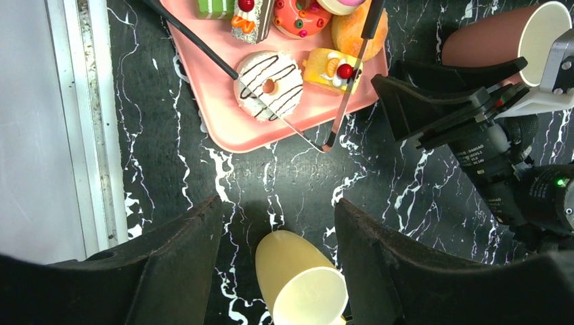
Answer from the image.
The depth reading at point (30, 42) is 229 mm.
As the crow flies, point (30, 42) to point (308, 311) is 337 mm.
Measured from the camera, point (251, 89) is 275 mm away.
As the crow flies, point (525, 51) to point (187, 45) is 368 mm.
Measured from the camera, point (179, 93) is 285 mm away.
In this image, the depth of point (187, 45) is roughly 271 mm.
